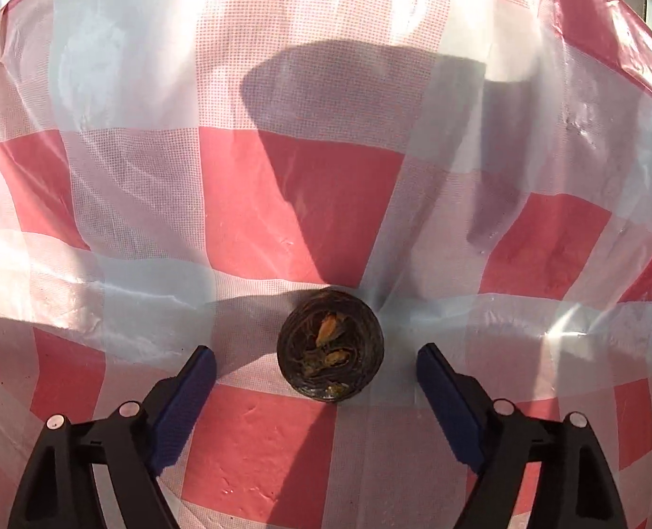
Of the two, point <478, 466> and point <71, 340>, which one is farther back?
(a) point <478, 466> (b) point <71, 340>
(b) point <71, 340>
How far from the camera would you say the dark fruit at <331, 346> is?
(a) 111 mm (b) 186 mm (c) 40 mm (d) 66 mm
(a) 111 mm
please estimate depth for point <130, 306>
(a) 754 mm (b) 136 mm (c) 427 mm (d) 241 mm
(b) 136 mm
How far off is point <191, 470> from whoever took this picture?
(a) 46 mm (b) 98 mm
(b) 98 mm
what is distance between the dark fruit at <331, 346> and point <96, 335>
(a) 137 mm (b) 85 mm (c) 52 mm
(a) 137 mm
